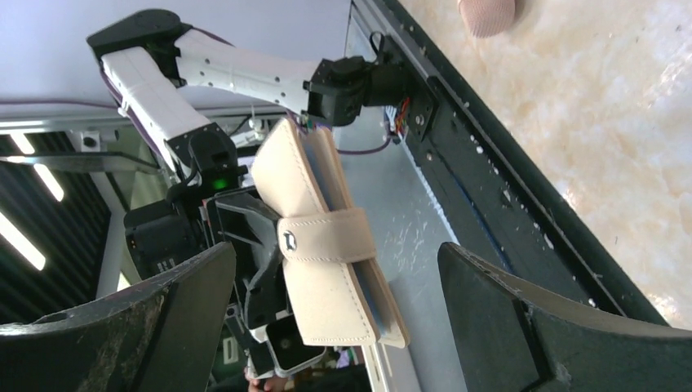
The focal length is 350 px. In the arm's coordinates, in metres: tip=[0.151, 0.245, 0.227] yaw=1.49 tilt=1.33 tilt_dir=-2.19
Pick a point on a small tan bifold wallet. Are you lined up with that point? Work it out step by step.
Small tan bifold wallet: pixel (347, 314)
Spot straight below the gripper: (336, 247)
Gap right in the image ≈ 0.010 m
Gap up in the image ≈ -0.027 m
Image right, in the arm's axes = (cos(yaw), sin(yaw)) = (cos(1.49), sin(1.49)) = (0.081, 0.997)
Image up, in the arm's axes = (-sin(yaw), cos(yaw)) = (-0.997, 0.081)
Move = gap right * image right + gap up * image up = 0.010 * (0.081, 0.997) + (-0.027) * (-0.997, 0.081) = (0.028, 0.008) m
Goal = tip + move = (0.151, 0.245) + (0.028, 0.008) = (0.179, 0.253) m
Distance to move = sqrt(0.028^2 + 0.008^2) = 0.029 m
Lined up (within 0.02 m)? 0.029 >= 0.02, so no
